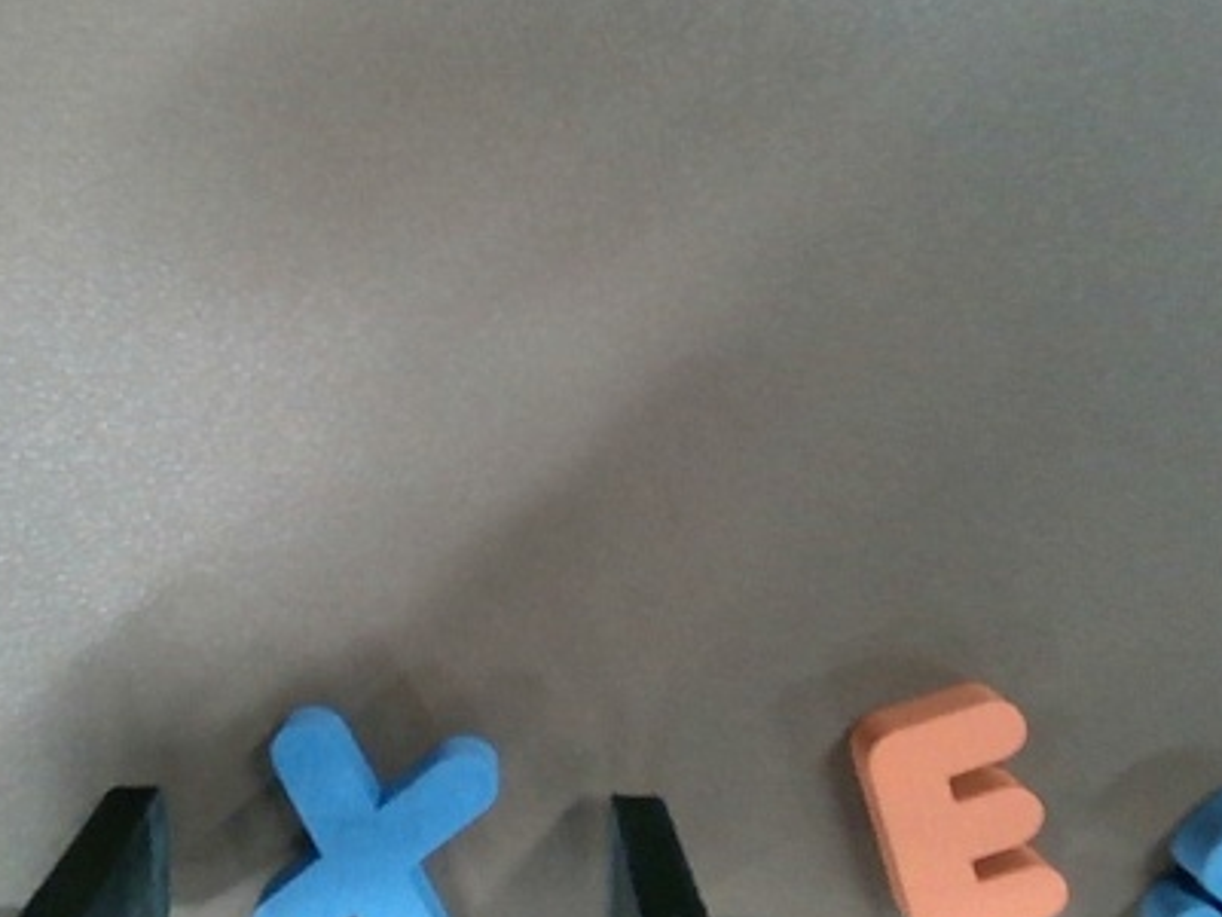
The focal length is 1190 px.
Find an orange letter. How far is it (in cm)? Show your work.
Location: (954, 820)
Edge pixels: (876, 840), (1035, 795)
Size in the image = √((1035 - 876)² + (840 - 795)²) = 165 px
True size ≈ 2.1 cm
Distance = focal length × true size / size in the image = 1190 × 2.1 / 165 = 15.1 cm
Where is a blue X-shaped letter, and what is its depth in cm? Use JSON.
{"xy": [371, 832], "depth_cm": 15.3}
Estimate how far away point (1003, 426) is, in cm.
15.2
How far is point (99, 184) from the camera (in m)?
0.148
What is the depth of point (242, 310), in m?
0.150
